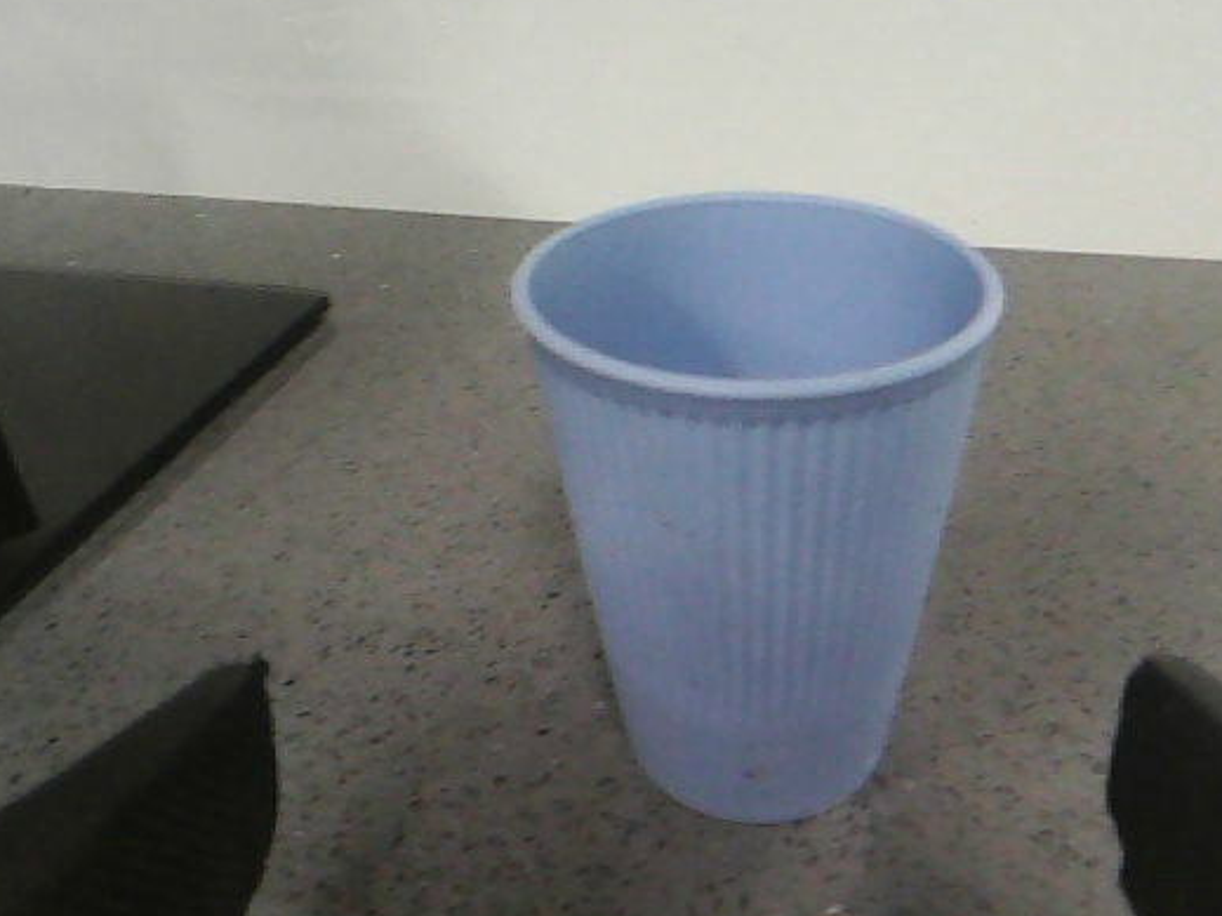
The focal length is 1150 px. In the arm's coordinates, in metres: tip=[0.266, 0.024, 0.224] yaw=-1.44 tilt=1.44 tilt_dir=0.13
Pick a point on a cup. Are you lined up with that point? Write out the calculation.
Cup: at (764, 502)
Where the gripper would land if lowered vertically: below the picture
Error right in the picture ≈ 0.007 m
Error up in the picture ≈ 0.057 m
Picture right, in the arm's axes = (cos(yaw), sin(yaw)) = (cos(-1.44), sin(-1.44)) = (0.130, -0.991)
Picture up, in the arm's axes = (-sin(yaw), cos(yaw)) = (0.991, 0.130)
Move = error right · picture right + error up · picture up = 0.007 · (0.130, -0.991) + 0.057 · (0.991, 0.130) = (0.057, 0.000) m
Target = tip + move = (0.266, 0.024) + (0.057, 0.000) = (0.323, 0.024) m
Distance to move = √(0.057² + 0.000²) = 0.057 m
Lined up (within 0.02 m)? 0.057 ≥ 0.02, so no
